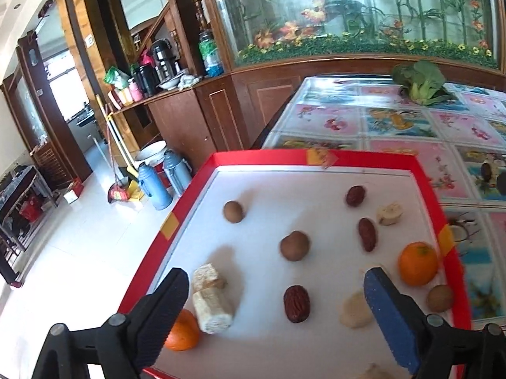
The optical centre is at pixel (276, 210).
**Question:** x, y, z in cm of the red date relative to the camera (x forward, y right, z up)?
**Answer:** 15.4, 1.5, -6.6

